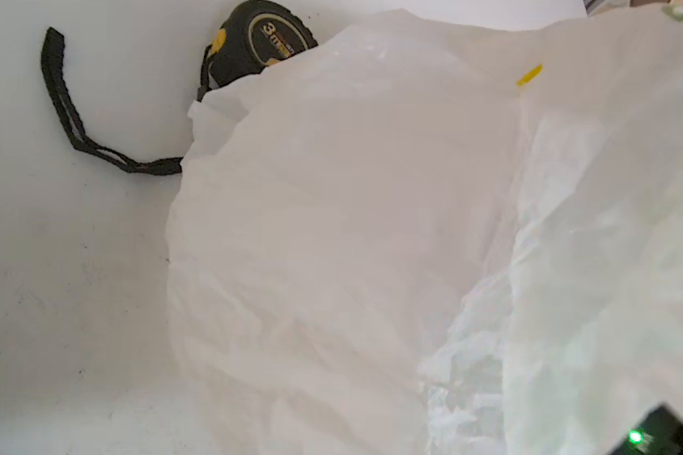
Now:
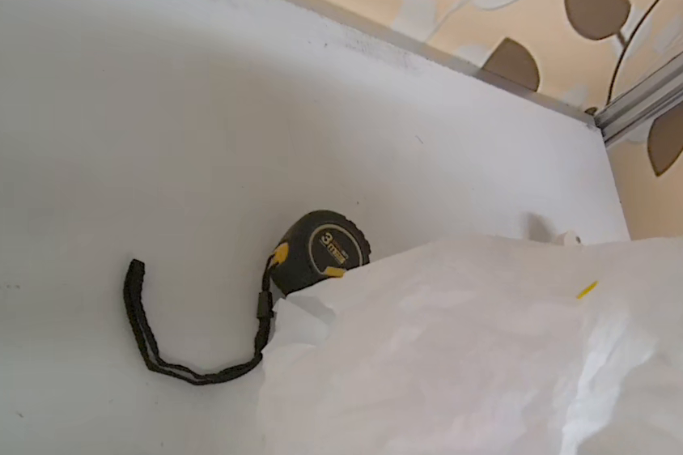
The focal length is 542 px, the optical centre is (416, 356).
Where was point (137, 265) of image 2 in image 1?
[55, 36]
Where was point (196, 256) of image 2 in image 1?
[125, 43]
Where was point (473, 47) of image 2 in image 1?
out of view
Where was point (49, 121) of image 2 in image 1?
out of view
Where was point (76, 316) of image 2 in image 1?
out of view
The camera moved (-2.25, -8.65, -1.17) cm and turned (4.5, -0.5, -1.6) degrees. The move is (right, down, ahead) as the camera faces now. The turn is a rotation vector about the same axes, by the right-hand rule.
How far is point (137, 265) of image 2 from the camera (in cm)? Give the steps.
Same point in image 1: (55, 36)
Lens distortion: small, but non-square pixels can throw off triangulation
Depth ≈ 29.5 cm
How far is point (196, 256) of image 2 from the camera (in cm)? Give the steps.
Same point in image 1: (125, 43)
Lens distortion: small, but non-square pixels can throw off triangulation
Depth ≈ 32.5 cm
